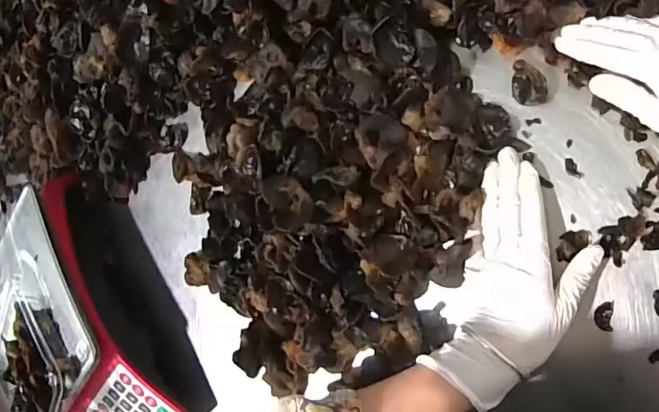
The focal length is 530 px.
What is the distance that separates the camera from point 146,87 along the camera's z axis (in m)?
0.548

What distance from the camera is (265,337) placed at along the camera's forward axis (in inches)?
18.16

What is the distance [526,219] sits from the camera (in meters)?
0.355

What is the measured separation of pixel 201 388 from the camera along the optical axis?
522 mm

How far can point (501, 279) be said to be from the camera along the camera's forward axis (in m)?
0.350

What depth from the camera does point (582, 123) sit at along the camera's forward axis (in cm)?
35.7

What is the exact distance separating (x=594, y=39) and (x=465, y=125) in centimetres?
12.0

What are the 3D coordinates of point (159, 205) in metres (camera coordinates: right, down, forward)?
(-0.200, 0.005, 0.587)

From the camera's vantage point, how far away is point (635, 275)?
33.4 cm

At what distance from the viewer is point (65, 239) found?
54.3 centimetres

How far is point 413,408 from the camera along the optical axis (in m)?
0.328

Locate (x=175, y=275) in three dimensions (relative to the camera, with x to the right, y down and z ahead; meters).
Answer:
(-0.173, 0.078, 0.560)

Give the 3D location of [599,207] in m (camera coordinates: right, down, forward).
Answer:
(0.197, 0.005, 0.350)
